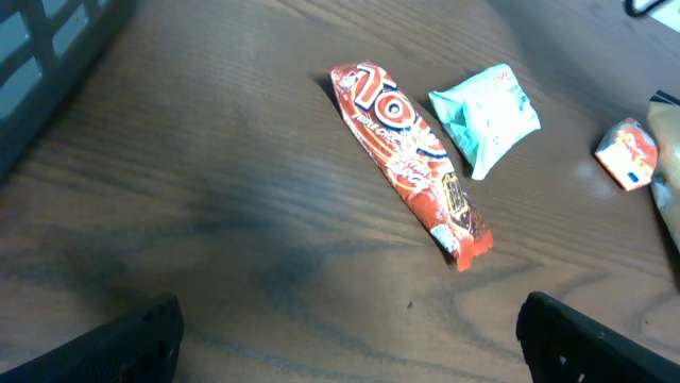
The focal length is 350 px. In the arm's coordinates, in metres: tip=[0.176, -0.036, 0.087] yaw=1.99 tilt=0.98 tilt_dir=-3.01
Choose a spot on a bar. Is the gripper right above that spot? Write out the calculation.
Bar: at (409, 160)
Spot straight below the gripper: (266, 336)
Gap right in the picture ≈ 0.081 m
Gap up in the picture ≈ 0.112 m
Picture right, in the arm's axes = (cos(yaw), sin(yaw)) = (cos(1.99), sin(1.99)) = (-0.407, 0.913)
Picture up, in the arm's axes = (-sin(yaw), cos(yaw)) = (-0.913, -0.407)
Move = gap right × picture right + gap up × picture up = 0.081 × (-0.407, 0.913) + 0.112 × (-0.913, -0.407) = (-0.135, 0.028) m
Target = tip + move = (0.176, -0.036) + (-0.135, 0.028) = (0.041, -0.008) m
Length of the move = √((-0.135)² + 0.028²) = 0.138 m
Lined up (within 0.02 m)? 0.138 ≥ 0.02, so no
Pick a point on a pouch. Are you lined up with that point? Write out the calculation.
Pouch: at (483, 115)
Spot straight below the gripper: (266, 336)
Gap right in the picture ≈ 0.152 m
Gap up in the picture ≈ 0.169 m
Picture right, in the arm's axes = (cos(yaw), sin(yaw)) = (cos(1.99), sin(1.99)) = (-0.407, 0.913)
Picture up, in the arm's axes = (-sin(yaw), cos(yaw)) = (-0.913, -0.407)
Move = gap right × picture right + gap up × picture up = 0.152 × (-0.407, 0.913) + 0.169 × (-0.913, -0.407) = (-0.216, 0.070) m
Target = tip + move = (0.176, -0.036) + (-0.216, 0.070) = (-0.040, 0.034) m
Length of the move = √((-0.216)² + 0.070²) = 0.227 m
Lined up (within 0.02 m)? 0.227 ≥ 0.02, so no
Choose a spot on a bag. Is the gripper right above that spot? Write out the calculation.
Bag: at (627, 154)
Spot straight below the gripper: (266, 336)
Gap right in the picture ≈ 0.343 m
Gap up in the picture ≈ 0.180 m
Picture right, in the arm's axes = (cos(yaw), sin(yaw)) = (cos(1.99), sin(1.99)) = (-0.407, 0.913)
Picture up, in the arm's axes = (-sin(yaw), cos(yaw)) = (-0.913, -0.407)
Move = gap right × picture right + gap up × picture up = 0.343 × (-0.407, 0.913) + 0.180 × (-0.913, -0.407) = (-0.304, 0.240) m
Target = tip + move = (0.176, -0.036) + (-0.304, 0.240) = (-0.128, 0.204) m
Length of the move = √((-0.304)² + 0.240²) = 0.387 m
Lined up (within 0.02 m)? 0.387 ≥ 0.02, so no
